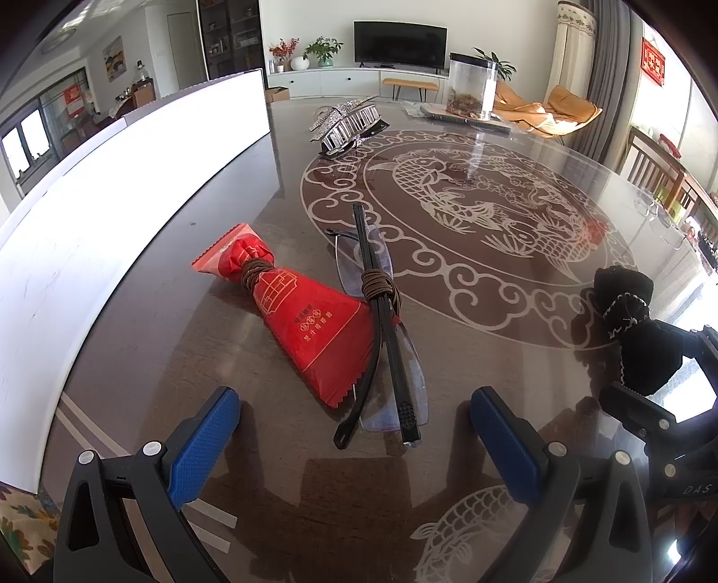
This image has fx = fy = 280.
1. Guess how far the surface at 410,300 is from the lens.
about 14.5 centimetres
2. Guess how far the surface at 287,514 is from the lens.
about 8.6 centimetres
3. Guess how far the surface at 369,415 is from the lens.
about 11.1 centimetres
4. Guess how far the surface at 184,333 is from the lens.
about 13.5 centimetres
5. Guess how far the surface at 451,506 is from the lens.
about 8.6 centimetres
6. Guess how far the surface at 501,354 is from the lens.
about 12.5 centimetres
